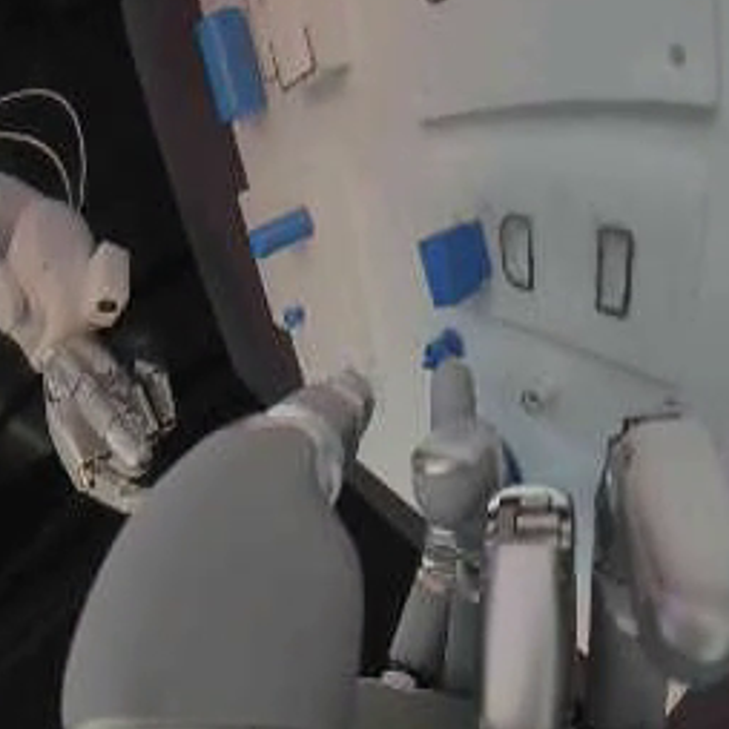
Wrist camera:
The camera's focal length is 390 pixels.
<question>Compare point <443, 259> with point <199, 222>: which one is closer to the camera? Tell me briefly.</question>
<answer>The nearer one is point <443, 259>.</answer>
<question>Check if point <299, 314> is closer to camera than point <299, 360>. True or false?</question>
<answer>True.</answer>
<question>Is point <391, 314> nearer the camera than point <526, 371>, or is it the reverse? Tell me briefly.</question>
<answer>Looks like point <526, 371>.</answer>
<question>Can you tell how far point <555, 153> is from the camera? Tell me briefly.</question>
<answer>4.5 inches, roughly.</answer>
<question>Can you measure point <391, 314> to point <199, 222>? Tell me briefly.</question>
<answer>About 14.9 inches.</answer>
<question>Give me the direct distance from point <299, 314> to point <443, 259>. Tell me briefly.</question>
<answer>Looks like 7.5 inches.</answer>
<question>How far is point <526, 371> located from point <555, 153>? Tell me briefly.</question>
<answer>It's about 3.0 inches.</answer>
